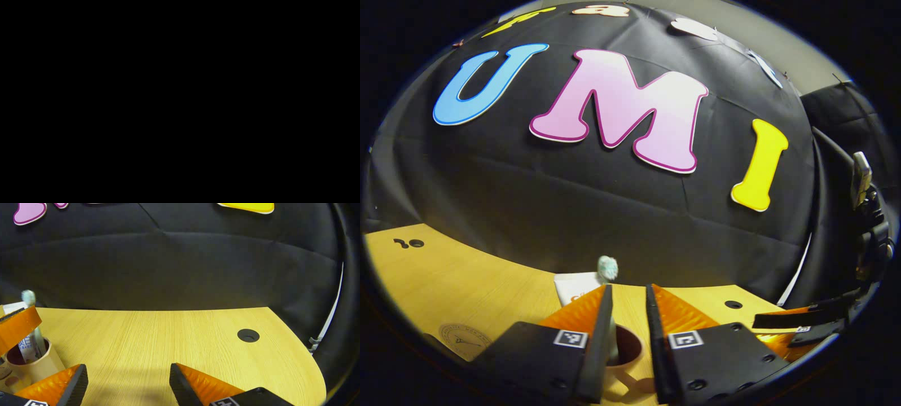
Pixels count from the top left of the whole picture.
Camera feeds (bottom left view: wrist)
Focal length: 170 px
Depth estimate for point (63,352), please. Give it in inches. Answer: Approx. 10.5 inches
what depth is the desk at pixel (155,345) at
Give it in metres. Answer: Approx. 0.315 metres
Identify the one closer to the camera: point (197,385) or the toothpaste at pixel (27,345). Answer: Point (197,385)
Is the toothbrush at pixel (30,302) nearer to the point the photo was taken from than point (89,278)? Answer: Yes
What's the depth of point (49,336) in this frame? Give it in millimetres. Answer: Approx. 302 millimetres
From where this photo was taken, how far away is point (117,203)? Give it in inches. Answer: Approx. 10.4 inches
